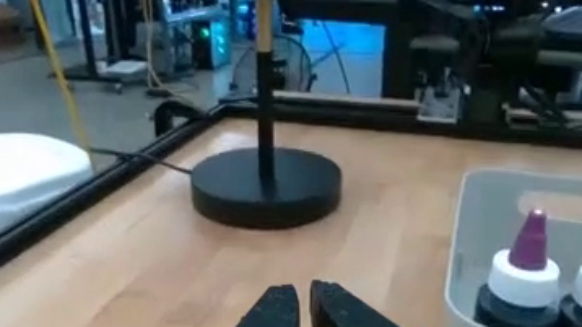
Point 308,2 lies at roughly 130 cm from the camera.
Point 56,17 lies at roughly 439 cm from the camera.
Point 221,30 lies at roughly 449 cm from the camera.
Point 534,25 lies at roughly 66 cm from the camera.
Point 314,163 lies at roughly 56 cm from the camera.
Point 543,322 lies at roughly 24 cm from the camera.
